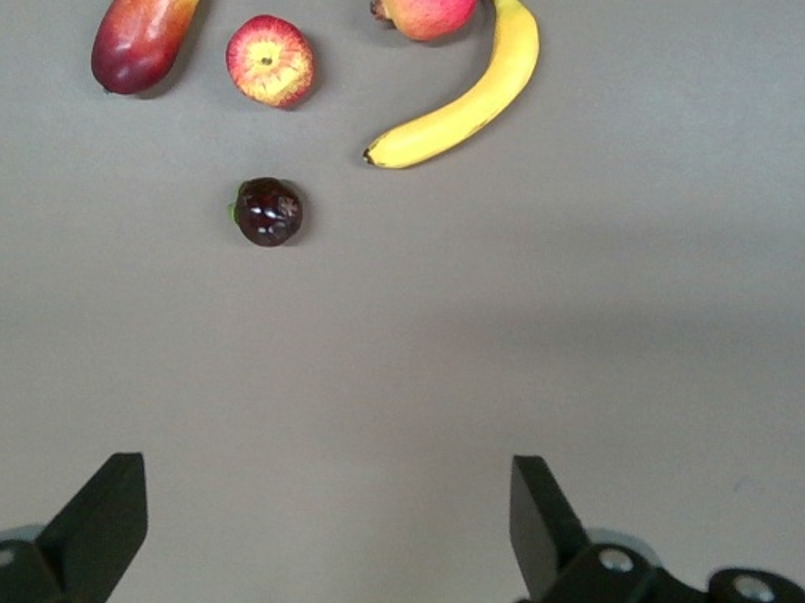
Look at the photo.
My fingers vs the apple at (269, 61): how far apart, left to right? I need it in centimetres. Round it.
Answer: left 7
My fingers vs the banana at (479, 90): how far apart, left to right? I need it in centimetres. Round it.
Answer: right 10
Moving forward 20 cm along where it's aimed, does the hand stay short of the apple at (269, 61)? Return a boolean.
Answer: true
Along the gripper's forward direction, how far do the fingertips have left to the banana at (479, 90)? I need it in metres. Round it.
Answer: 0.38
